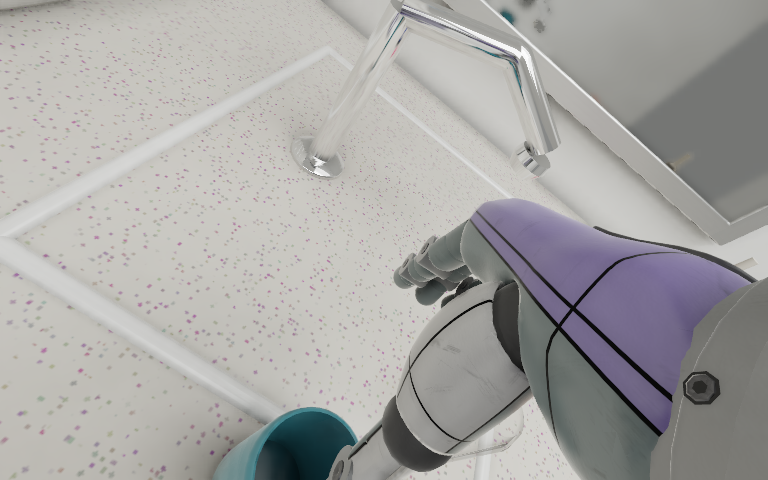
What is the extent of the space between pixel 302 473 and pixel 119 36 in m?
0.455

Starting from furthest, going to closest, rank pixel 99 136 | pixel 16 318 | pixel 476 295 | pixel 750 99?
pixel 750 99 → pixel 99 136 → pixel 16 318 → pixel 476 295

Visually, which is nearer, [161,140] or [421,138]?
[161,140]

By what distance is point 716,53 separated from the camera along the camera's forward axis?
0.547 meters

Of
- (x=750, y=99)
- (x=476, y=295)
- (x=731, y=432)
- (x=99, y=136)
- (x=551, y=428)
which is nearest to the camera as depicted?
(x=731, y=432)

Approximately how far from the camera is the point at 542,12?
583 millimetres

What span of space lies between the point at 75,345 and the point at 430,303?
8.82 inches

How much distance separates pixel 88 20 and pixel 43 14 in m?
0.035

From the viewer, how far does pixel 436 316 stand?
0.099 meters

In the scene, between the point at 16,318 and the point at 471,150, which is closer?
the point at 16,318

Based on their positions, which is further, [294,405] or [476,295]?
[294,405]

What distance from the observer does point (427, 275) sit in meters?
0.186

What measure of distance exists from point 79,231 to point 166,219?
0.189 feet

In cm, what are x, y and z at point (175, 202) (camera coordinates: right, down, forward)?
(-18.1, -3.2, 32.4)

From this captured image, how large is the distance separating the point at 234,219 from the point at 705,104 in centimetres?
71.5

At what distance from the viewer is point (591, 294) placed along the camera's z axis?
0.215 feet

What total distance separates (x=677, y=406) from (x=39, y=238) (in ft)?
1.131

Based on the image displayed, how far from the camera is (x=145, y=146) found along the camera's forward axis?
33.2 centimetres

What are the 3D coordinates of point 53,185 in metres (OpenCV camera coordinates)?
(-0.247, -0.041, 0.279)

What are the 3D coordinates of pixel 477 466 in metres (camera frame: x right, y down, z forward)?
(0.085, 0.205, 0.339)

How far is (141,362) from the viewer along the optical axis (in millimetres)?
249

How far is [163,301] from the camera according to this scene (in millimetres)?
276

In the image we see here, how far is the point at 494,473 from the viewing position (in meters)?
0.346
